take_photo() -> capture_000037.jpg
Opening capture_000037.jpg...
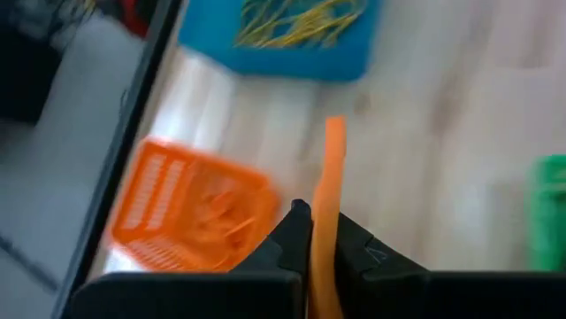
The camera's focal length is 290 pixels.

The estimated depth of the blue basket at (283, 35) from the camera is 12.1 inches.
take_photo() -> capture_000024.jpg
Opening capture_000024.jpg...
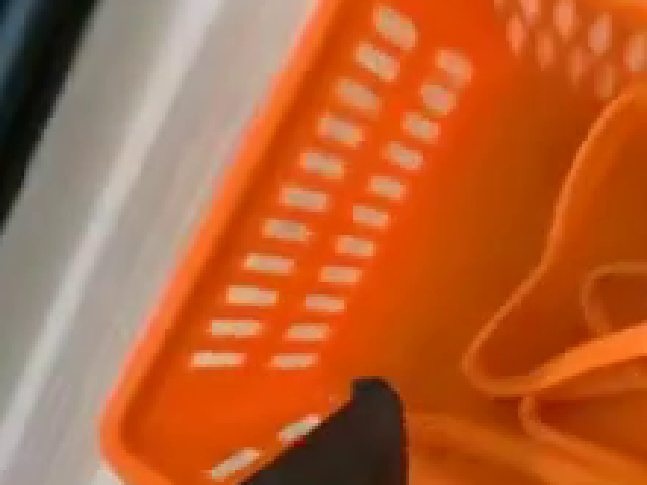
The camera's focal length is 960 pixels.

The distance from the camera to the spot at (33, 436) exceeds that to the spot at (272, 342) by 2.2 inches.
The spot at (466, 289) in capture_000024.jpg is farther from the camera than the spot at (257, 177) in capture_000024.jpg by 1.4 inches.
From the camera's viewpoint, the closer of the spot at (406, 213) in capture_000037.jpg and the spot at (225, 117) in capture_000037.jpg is the spot at (406, 213) in capture_000037.jpg.
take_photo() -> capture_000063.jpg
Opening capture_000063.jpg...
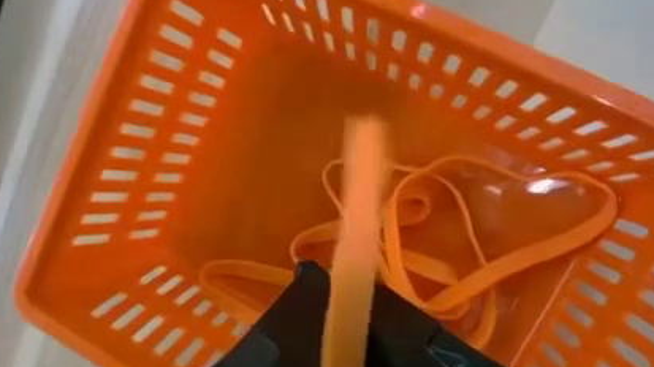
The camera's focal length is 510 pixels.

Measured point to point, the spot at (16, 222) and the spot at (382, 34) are 6.3 inches apart.
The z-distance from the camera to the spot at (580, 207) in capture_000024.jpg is 7.5 inches.
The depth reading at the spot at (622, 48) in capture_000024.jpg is 6.1 inches.
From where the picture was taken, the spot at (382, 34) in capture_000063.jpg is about 5.0 inches away.
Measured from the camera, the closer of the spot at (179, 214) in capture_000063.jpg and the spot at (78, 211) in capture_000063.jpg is the spot at (78, 211) in capture_000063.jpg.
